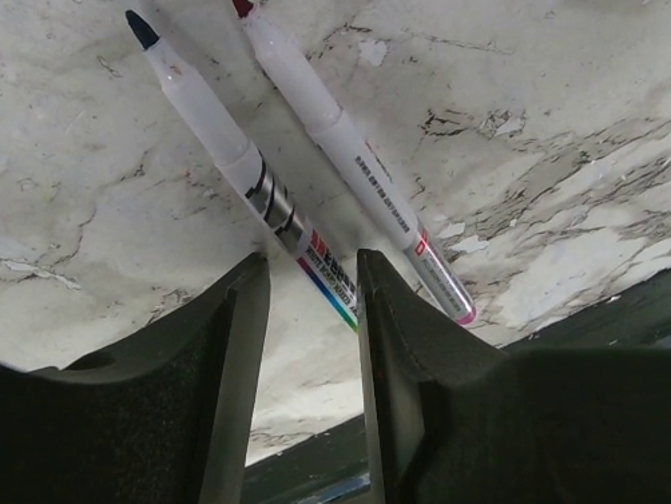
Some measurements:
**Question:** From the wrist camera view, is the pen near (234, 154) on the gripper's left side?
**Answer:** Yes

